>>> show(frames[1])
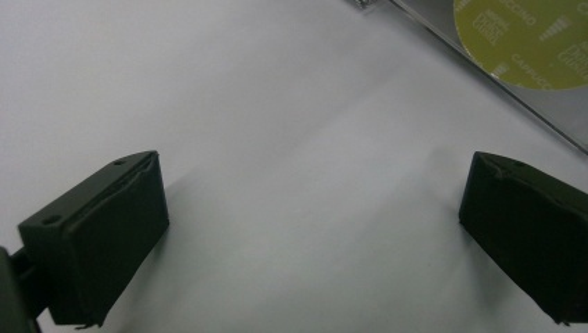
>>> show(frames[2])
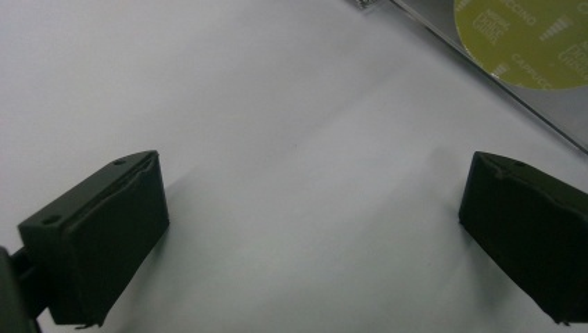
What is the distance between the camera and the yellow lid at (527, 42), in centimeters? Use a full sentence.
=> From the lens, the yellow lid at (527, 42) is about 9.4 cm away.
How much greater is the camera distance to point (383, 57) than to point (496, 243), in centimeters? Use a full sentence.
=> Point (383, 57) sits deeper in the scene than point (496, 243), by 5.0 cm.
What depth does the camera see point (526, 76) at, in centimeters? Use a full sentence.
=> The camera is separated from point (526, 76) by 10.1 cm.
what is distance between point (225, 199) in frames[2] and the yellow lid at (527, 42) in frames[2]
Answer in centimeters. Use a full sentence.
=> Going straight from point (225, 199) in frames[2] to the yellow lid at (527, 42) in frames[2] covers 10.8 cm.
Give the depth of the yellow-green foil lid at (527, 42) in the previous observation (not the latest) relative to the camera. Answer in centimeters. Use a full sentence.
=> The distance between the lens and the yellow-green foil lid at (527, 42) in the previous observation (not the latest) is 9.4 cm.
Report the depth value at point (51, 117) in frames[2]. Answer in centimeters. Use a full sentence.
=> The camera is separated from point (51, 117) in frames[2] by 11.0 cm.
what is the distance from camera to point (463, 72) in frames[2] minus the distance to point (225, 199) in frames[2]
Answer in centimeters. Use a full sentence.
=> Point (463, 72) in frames[2] sits deeper in the scene than point (225, 199) in frames[2], by 2.1 cm.
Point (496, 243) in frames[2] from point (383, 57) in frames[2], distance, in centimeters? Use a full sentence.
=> Measured in 3D, the distance from point (496, 243) in frames[2] to point (383, 57) in frames[2] is 8.1 cm.
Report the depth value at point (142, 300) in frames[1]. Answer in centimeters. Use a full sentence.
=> The distance between the lens and point (142, 300) in frames[1] is 8.3 cm.
